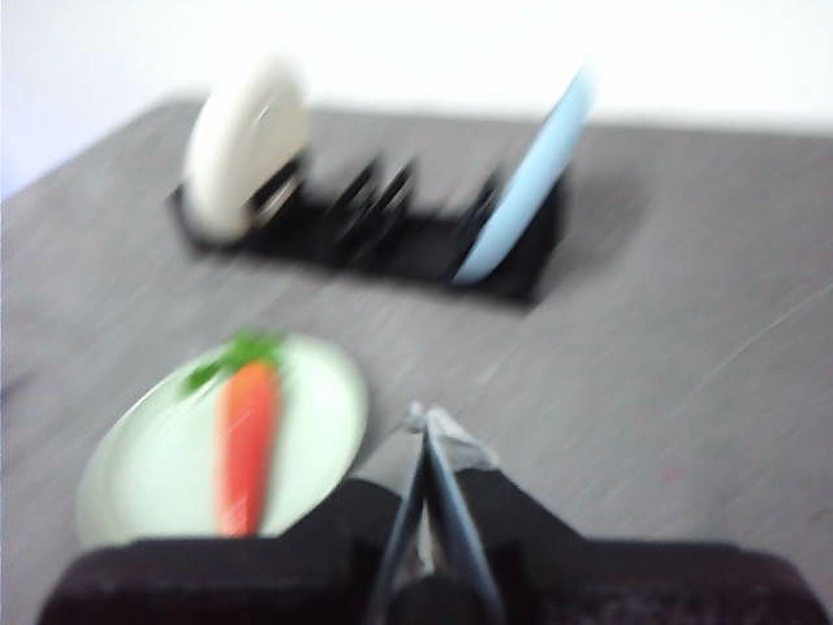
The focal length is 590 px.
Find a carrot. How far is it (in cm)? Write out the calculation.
Position in the image: (250, 400)
Opposite edges: (218, 445), (270, 449)
Span in pixels = √((270 - 218)² + (449 - 445)²) = 52 px
Real span ≈ 3.8 cm
Depth = focal length · real span / span in pixels = 590 · 3.8 / 52 = 43.1 cm
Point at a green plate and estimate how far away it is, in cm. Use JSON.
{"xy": [146, 487], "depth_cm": 44.5}
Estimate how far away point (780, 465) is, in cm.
39.5
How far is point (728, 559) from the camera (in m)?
0.06
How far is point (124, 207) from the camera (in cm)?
77.6
